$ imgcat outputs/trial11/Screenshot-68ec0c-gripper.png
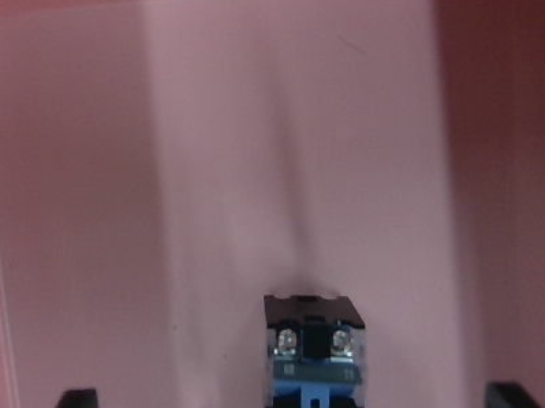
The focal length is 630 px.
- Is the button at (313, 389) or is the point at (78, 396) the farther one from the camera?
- The button at (313, 389).
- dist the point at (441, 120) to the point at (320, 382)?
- 9.5 cm.
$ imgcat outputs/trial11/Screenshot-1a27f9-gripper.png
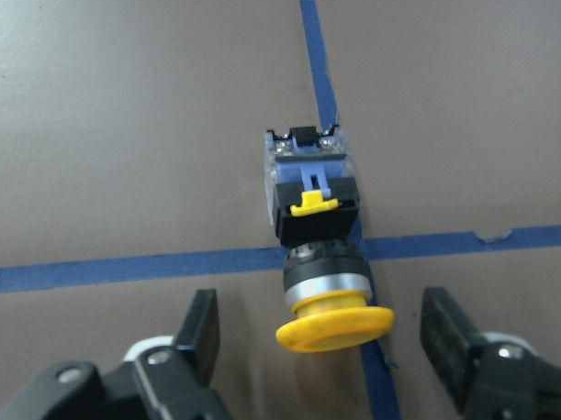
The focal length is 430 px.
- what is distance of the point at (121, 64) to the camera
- 21.9 cm.
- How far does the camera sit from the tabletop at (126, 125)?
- 20.0 cm.
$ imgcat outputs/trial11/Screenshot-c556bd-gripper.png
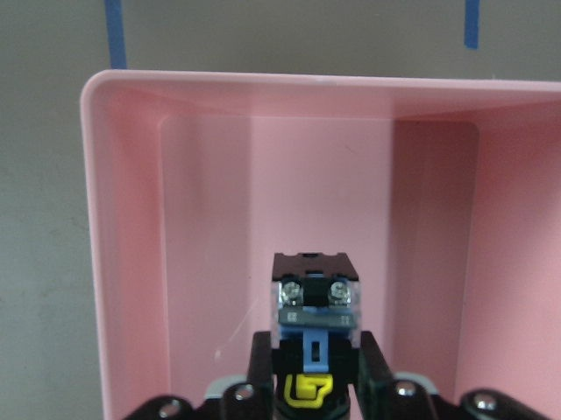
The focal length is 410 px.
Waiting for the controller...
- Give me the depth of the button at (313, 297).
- 14.1 cm.
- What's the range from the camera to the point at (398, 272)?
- 29.5 cm.
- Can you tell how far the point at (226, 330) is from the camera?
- 29.2 cm.
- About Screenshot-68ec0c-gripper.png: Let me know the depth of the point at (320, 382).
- 18.8 cm.
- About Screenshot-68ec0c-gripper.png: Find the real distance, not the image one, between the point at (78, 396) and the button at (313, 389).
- 7.4 cm.
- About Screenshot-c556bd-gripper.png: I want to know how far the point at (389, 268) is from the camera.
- 29.4 cm.
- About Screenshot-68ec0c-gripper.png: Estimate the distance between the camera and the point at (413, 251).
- 22.2 cm.
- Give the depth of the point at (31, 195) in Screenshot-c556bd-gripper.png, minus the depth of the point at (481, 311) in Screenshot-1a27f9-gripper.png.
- 10.3 cm.
